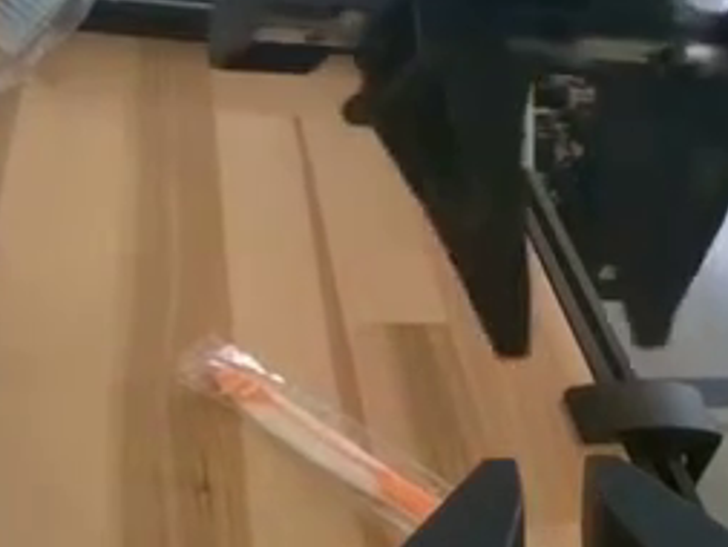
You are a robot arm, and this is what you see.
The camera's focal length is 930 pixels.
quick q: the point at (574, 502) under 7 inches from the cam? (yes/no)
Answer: no
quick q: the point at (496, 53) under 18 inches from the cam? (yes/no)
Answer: yes
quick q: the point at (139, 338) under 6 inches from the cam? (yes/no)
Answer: no
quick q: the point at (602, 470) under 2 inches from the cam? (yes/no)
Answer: no
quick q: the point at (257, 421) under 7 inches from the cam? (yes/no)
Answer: no
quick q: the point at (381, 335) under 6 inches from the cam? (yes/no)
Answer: no
